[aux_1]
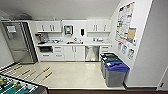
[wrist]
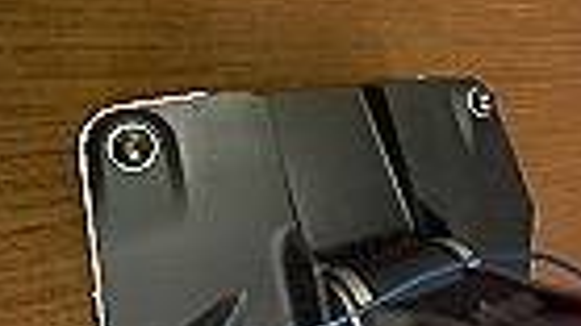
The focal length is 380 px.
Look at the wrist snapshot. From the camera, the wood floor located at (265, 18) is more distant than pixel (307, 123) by 157 mm.
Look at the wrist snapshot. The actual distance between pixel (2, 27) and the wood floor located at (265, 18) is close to 463 mm.
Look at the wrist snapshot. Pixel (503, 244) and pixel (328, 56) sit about 431 mm from each other.
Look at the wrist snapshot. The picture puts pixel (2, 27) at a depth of 672 mm.
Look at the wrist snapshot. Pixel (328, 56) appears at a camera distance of 690 mm.
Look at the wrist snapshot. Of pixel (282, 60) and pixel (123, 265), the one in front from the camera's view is pixel (123, 265).
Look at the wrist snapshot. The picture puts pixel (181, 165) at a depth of 459 mm.
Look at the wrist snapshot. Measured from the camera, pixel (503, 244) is 593 mm away.
